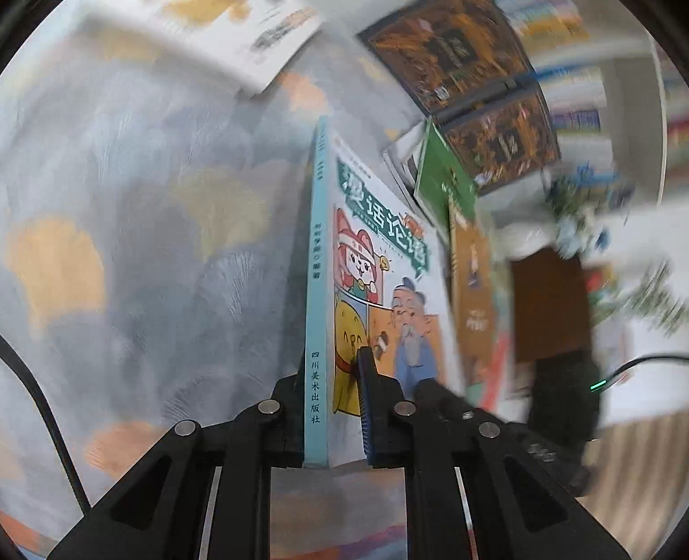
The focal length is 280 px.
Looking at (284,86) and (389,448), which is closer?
(389,448)

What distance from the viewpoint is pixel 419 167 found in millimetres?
293

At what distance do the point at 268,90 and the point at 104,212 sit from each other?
139 millimetres

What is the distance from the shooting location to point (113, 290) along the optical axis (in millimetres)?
83

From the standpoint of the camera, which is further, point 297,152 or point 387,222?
point 387,222

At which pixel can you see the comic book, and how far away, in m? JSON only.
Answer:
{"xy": [376, 272], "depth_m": 0.178}

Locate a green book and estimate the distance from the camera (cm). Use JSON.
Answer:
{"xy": [444, 182], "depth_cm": 33.8}

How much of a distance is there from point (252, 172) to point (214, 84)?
0.069 meters

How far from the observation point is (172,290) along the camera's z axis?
0.103 m

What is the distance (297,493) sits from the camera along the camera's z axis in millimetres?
124

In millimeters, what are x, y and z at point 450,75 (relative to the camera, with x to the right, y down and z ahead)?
(173, -327, 331)

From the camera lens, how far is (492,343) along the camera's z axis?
15.54 inches

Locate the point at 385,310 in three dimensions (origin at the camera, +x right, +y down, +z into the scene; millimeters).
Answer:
(26, 19, 175)

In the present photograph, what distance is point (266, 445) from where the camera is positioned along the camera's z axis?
2.57 inches

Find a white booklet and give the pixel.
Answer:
(233, 30)

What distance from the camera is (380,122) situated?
27.2 cm

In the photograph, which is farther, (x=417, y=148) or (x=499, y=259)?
(x=499, y=259)

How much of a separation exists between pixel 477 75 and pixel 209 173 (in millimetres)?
441

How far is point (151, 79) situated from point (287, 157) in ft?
0.345

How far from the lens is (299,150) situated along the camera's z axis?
172 mm
